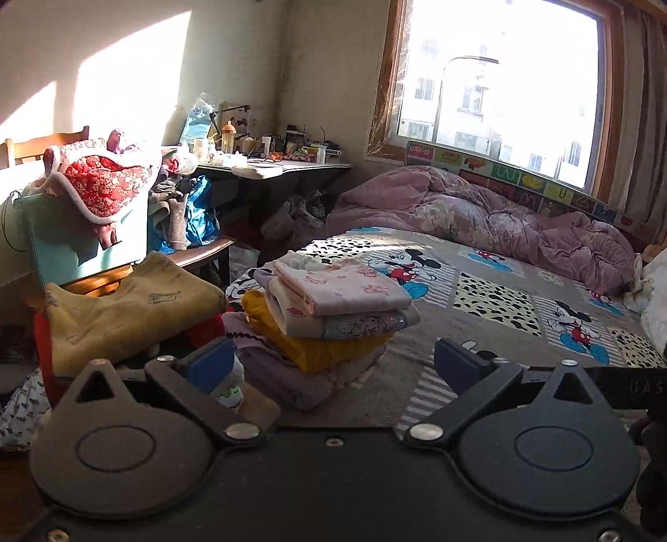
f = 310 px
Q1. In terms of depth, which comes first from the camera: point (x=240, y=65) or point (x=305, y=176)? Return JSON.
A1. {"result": "point (x=240, y=65)"}

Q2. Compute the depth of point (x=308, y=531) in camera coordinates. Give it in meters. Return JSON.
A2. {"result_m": 0.04}

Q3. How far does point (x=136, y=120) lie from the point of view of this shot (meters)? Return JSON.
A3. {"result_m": 1.09}

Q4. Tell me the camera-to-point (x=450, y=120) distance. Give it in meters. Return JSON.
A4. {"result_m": 1.65}

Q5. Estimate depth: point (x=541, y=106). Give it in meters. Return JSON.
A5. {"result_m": 1.39}

